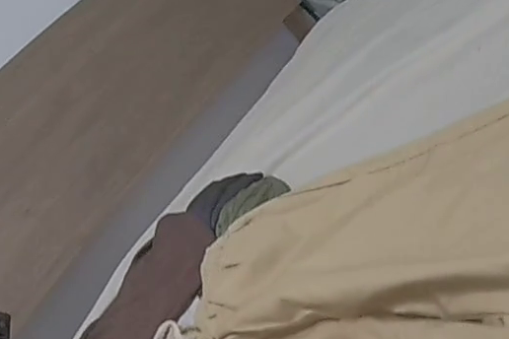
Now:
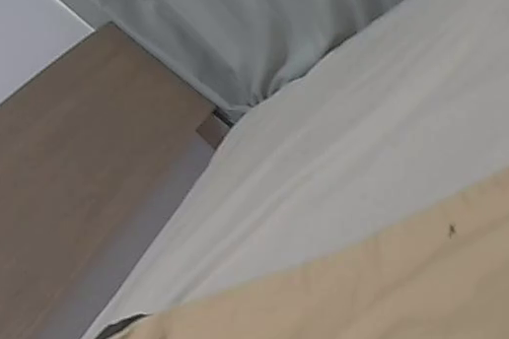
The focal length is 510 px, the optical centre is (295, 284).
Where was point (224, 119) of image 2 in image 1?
[310, 12]
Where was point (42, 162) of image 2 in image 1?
[141, 39]
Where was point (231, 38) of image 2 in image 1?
out of view
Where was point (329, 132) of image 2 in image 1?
[419, 33]
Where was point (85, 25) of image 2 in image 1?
out of view
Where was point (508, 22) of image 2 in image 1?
out of view
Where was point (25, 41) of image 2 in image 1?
out of view
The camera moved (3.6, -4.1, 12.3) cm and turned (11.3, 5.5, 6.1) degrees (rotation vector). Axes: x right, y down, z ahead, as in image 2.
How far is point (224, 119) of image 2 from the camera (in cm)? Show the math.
Same point in image 1: (310, 12)
Lens distortion: too large to triangulate
Depth by eye ≈ 143.6 cm
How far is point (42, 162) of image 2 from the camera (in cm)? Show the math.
Same point in image 1: (141, 39)
Lens distortion: too large to triangulate
Depth by eye ≈ 107.0 cm
